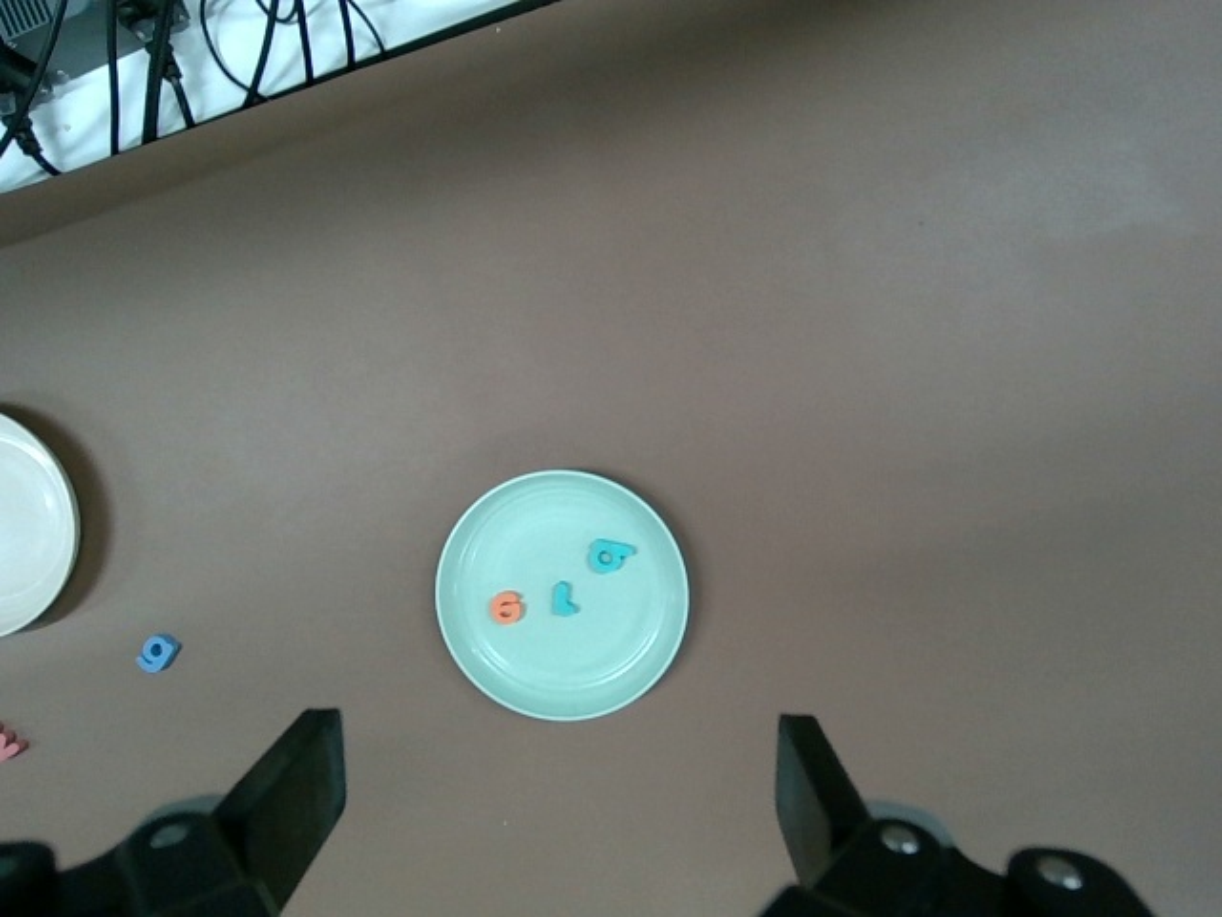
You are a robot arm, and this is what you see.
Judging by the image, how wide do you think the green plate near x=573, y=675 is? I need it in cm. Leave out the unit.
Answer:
20.1
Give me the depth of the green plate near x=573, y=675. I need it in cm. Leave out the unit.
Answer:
59.9
